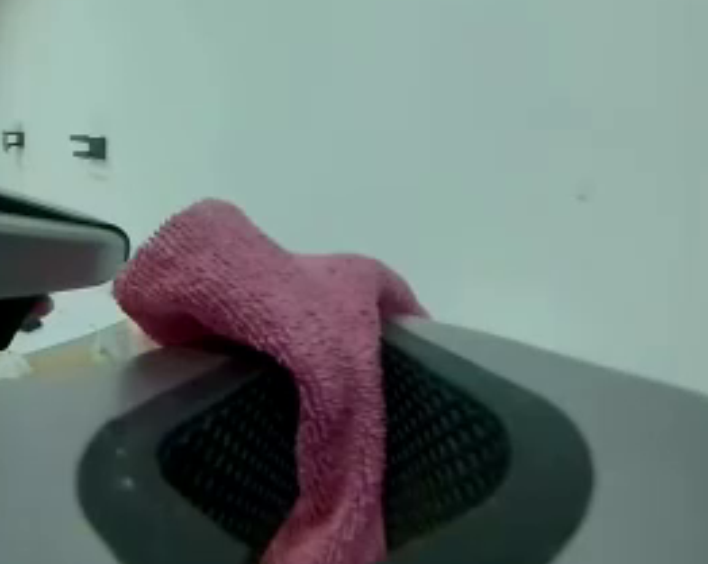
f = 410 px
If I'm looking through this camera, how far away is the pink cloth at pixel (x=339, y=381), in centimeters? Around 9.5 cm.
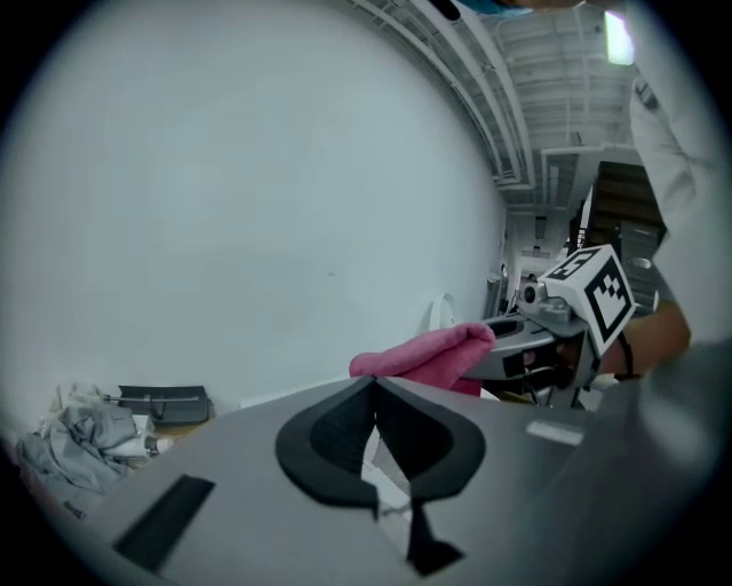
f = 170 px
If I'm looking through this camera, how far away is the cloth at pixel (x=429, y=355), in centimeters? Around 13.9 cm.
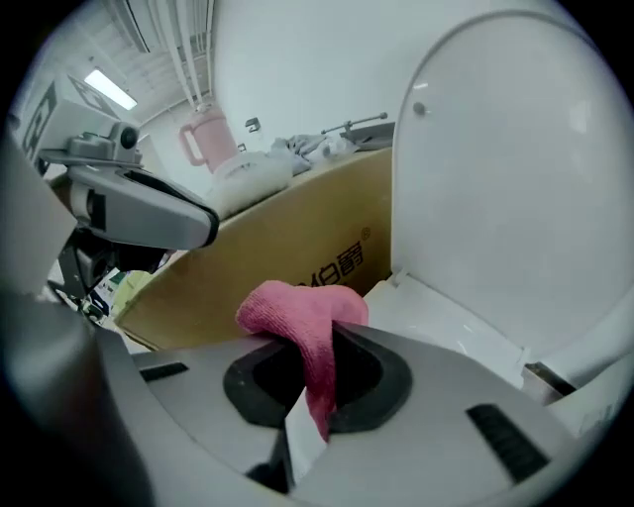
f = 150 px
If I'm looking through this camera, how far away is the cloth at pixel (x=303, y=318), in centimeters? Around 8.6 cm.
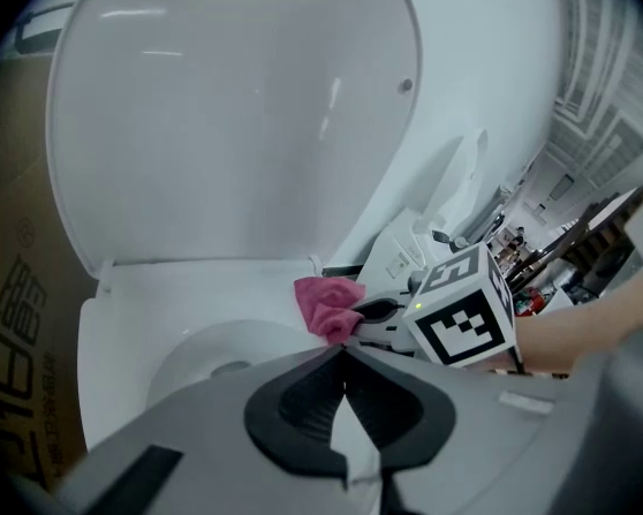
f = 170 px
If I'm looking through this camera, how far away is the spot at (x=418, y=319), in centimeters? Around 11.1 cm.
